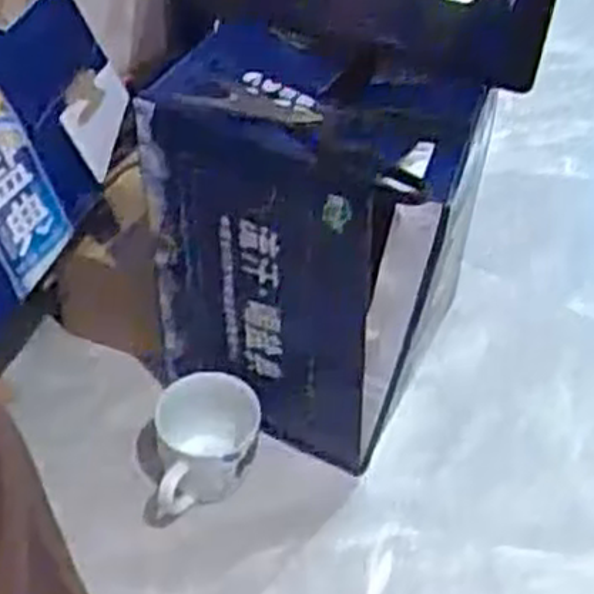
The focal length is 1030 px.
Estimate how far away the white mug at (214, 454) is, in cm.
86.5
